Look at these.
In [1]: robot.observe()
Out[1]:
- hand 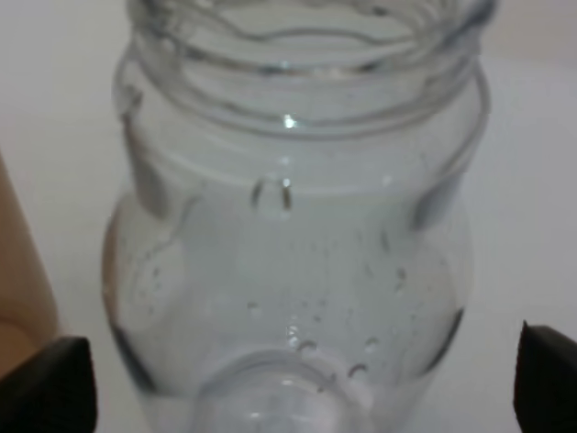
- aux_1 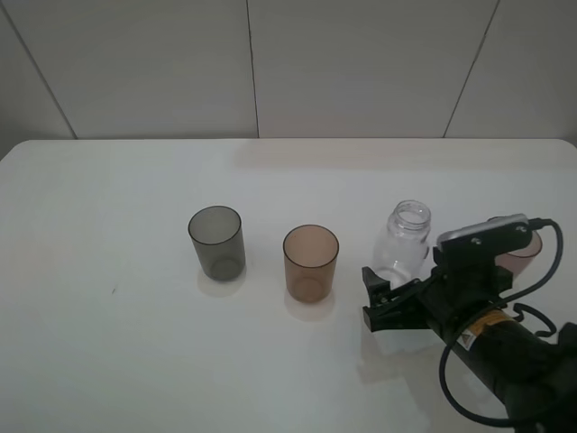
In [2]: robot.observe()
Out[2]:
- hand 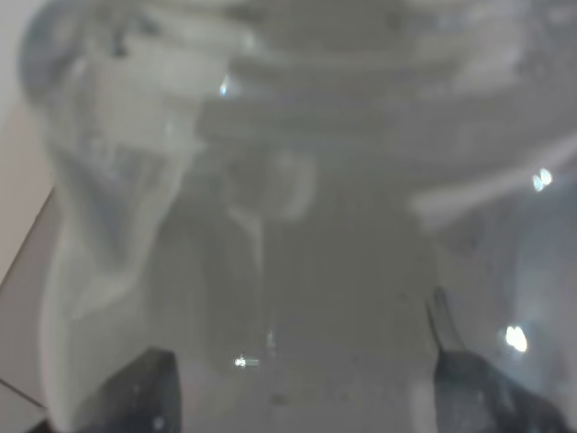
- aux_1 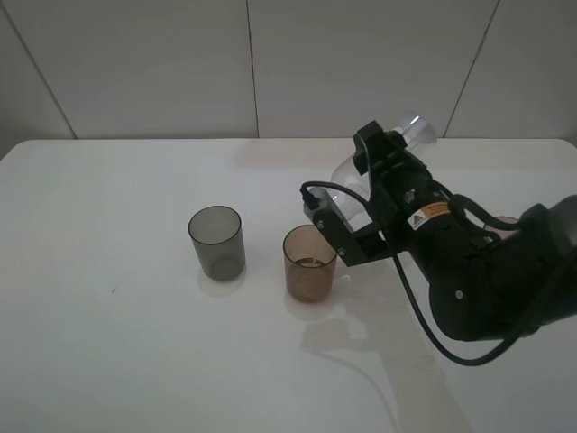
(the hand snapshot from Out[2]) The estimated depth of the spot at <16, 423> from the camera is 409 millimeters.
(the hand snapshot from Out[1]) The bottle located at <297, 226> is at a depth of 241 millimeters.
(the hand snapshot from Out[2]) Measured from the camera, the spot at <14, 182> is 341 millimeters away.
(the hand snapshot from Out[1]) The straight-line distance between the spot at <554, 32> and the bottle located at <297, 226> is 246 millimeters.
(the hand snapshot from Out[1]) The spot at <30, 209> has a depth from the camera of 244 millimeters.
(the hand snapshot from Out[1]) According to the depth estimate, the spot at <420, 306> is 216 millimeters from the camera.
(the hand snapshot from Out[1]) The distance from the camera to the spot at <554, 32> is 367 millimeters.
